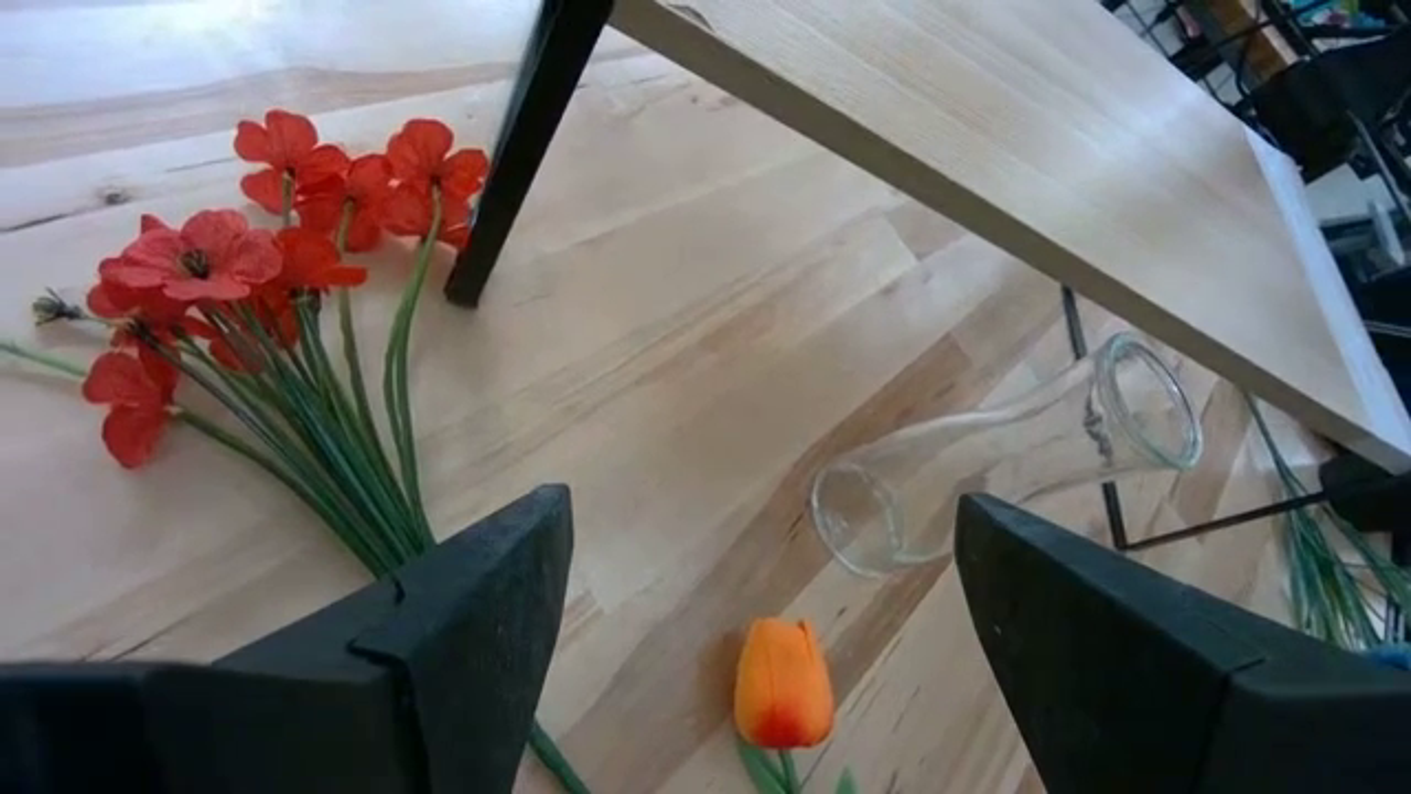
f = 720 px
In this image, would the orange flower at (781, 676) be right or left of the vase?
left
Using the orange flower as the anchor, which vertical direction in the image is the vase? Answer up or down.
up
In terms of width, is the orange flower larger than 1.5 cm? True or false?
true
